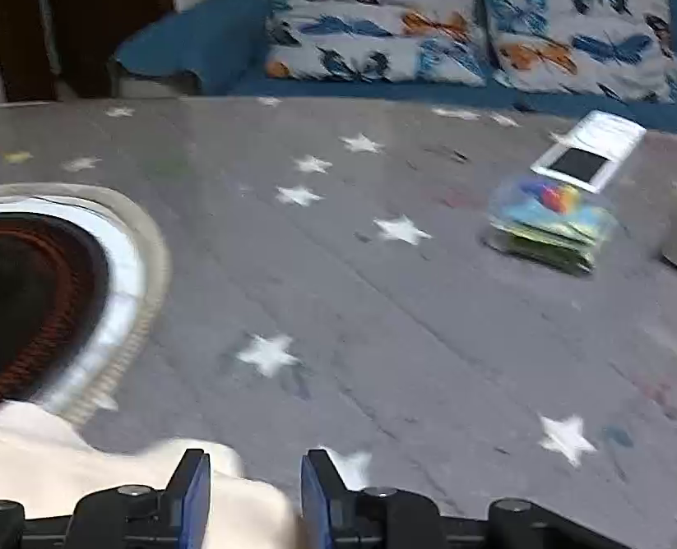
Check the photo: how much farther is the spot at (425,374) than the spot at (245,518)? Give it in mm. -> 83mm
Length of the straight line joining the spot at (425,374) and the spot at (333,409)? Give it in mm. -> 43mm
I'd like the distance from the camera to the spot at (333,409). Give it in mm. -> 231mm
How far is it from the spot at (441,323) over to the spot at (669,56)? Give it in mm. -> 1833mm
